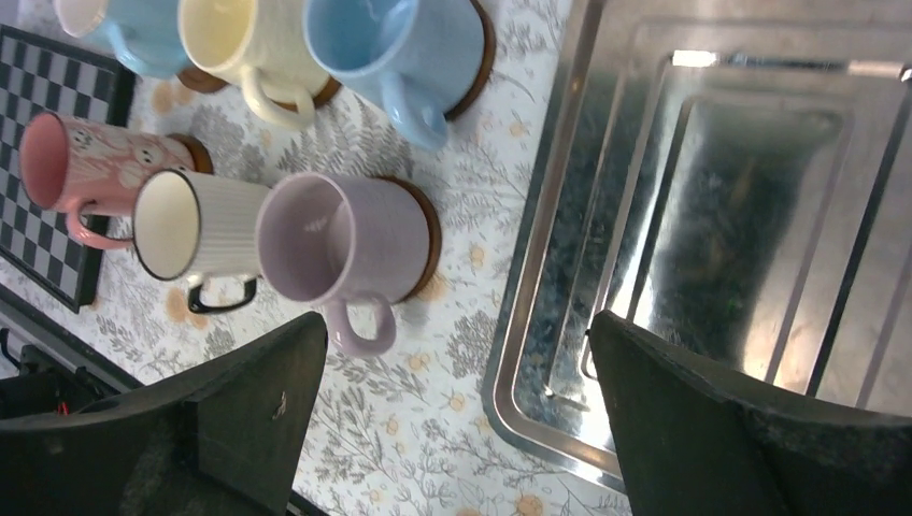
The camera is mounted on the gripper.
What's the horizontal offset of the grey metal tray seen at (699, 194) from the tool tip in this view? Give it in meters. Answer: right: 0.152m
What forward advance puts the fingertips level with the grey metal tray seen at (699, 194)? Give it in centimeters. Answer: 14.0cm
